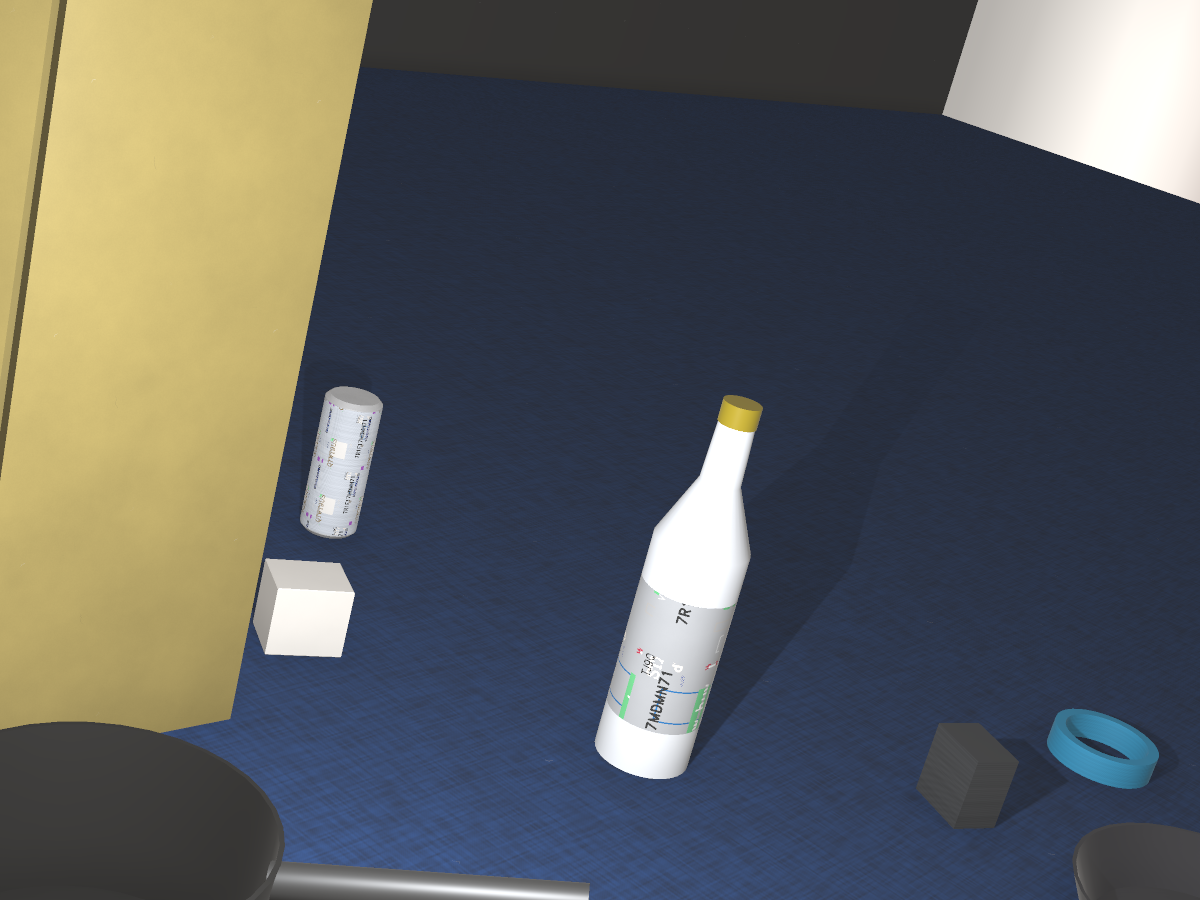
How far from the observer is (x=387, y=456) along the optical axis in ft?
5.99

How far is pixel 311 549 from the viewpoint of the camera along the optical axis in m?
1.57

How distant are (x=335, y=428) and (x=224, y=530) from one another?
0.38m

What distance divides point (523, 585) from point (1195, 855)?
624 millimetres

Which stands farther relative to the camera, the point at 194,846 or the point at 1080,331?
the point at 1080,331

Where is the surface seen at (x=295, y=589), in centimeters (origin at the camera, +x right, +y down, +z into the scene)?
(-23.9, 10.9, 135.7)

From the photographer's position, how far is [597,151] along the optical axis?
3.79m

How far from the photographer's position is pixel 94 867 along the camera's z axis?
1043 mm

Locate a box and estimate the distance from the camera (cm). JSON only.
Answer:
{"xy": [303, 608], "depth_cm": 136.6}

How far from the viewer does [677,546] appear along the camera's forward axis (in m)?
1.28

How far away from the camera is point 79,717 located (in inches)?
46.29

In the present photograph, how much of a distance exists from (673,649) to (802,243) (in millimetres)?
2207

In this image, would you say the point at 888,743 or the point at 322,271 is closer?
the point at 888,743

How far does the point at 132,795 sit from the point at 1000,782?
0.70 meters

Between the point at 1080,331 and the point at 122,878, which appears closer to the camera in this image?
the point at 122,878

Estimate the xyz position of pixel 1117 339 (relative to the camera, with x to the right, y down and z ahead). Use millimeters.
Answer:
(986, -210, 3299)

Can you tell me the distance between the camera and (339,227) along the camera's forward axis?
2.65 m

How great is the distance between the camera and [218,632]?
4.028 ft
